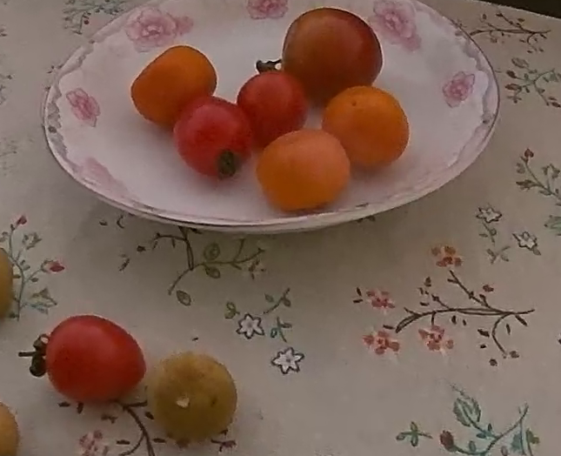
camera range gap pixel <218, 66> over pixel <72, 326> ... 11.9 cm
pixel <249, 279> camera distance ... 22.8 cm
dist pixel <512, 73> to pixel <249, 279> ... 18.1 cm
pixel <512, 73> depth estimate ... 30.9 cm
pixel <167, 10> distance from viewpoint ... 31.0 cm
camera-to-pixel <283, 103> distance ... 25.2 cm
